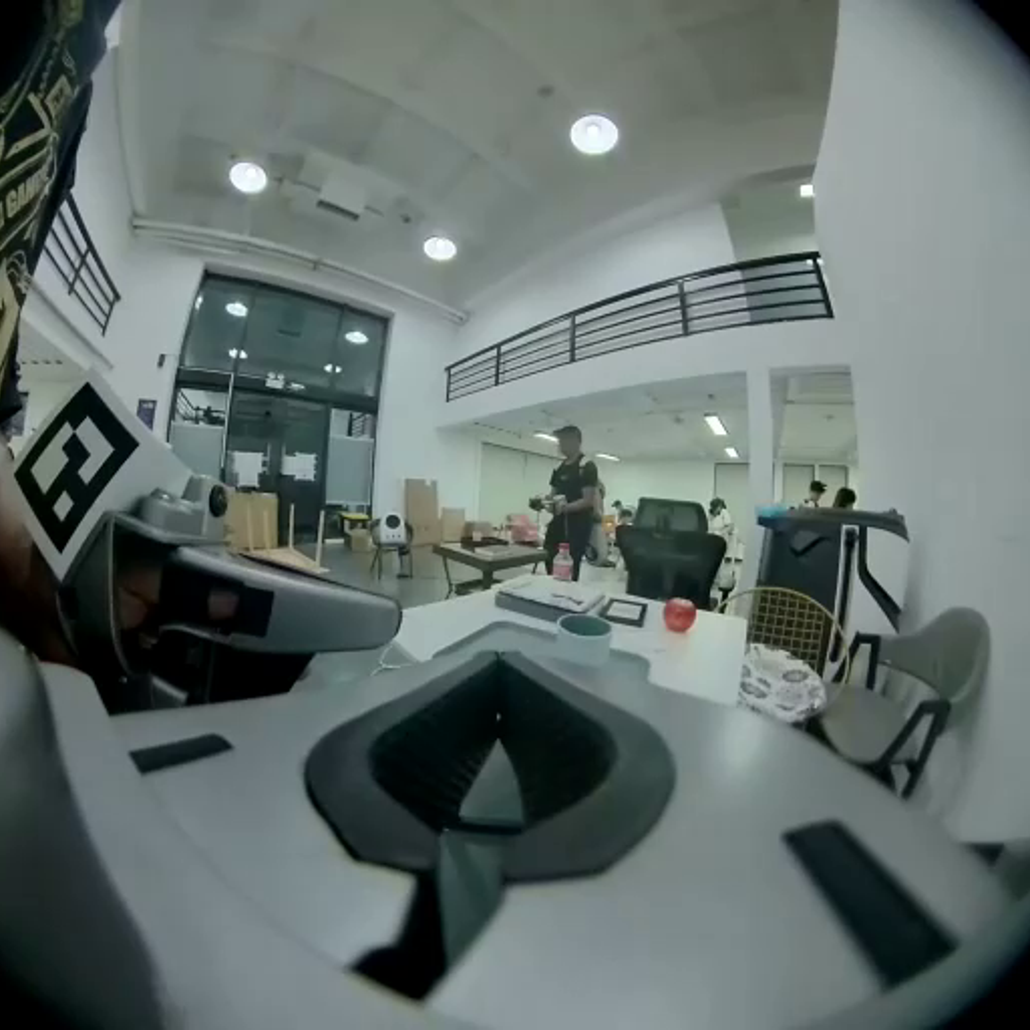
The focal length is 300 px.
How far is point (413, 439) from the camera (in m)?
5.96
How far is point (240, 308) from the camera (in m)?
3.73
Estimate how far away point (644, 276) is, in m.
3.04
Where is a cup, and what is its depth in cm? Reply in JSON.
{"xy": [590, 644], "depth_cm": 37.0}
